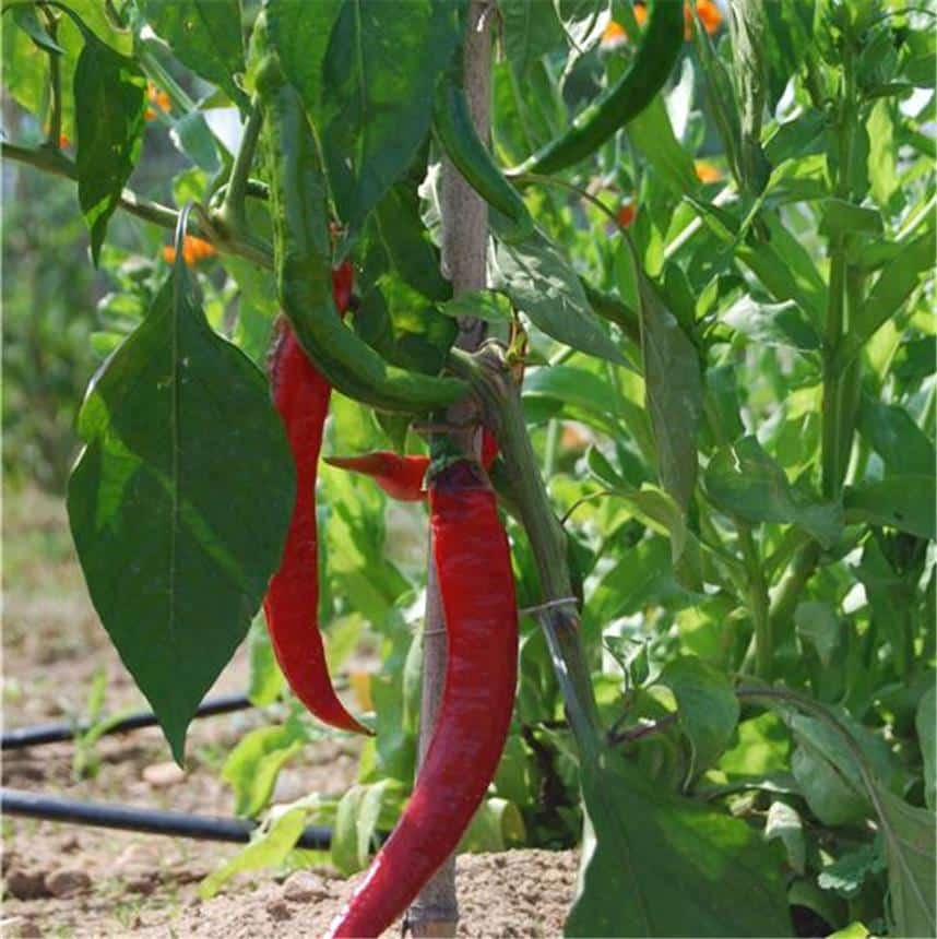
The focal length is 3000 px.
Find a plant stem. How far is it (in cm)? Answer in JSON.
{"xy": [838, 311], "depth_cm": 113.8}
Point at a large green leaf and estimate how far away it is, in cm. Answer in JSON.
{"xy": [177, 501], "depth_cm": 86.0}
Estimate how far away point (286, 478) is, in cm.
85.5
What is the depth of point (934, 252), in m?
1.097
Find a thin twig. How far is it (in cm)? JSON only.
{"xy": [642, 731], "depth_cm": 95.6}
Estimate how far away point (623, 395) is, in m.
1.184
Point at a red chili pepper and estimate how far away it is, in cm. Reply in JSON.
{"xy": [303, 531], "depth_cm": 90.7}
